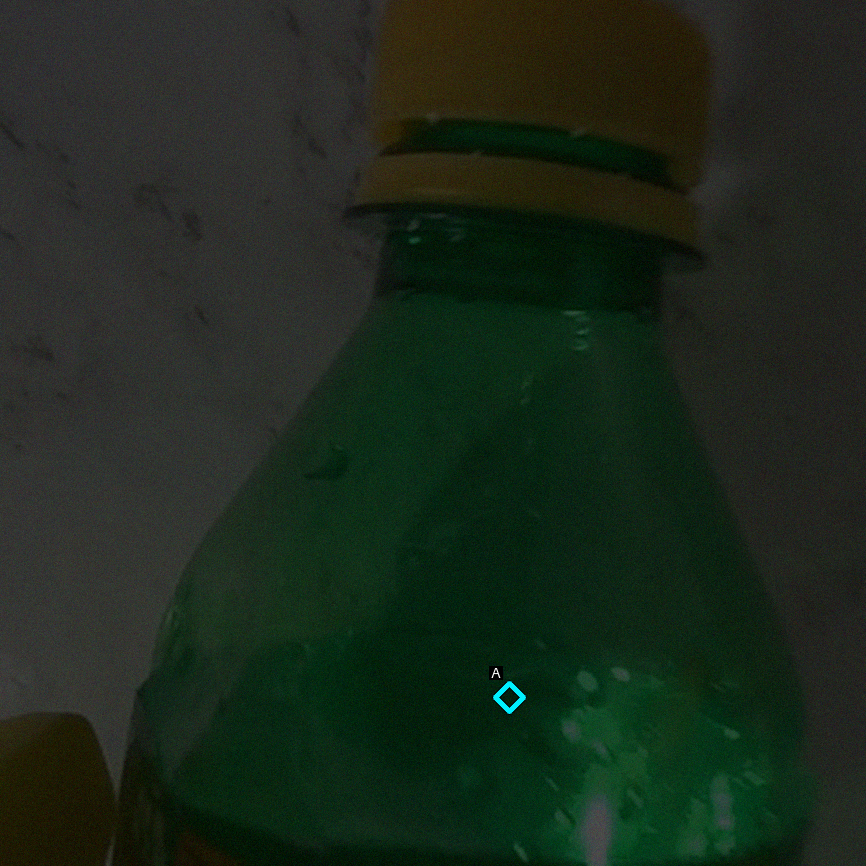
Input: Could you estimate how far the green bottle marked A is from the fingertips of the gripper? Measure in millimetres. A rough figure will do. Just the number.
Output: 26
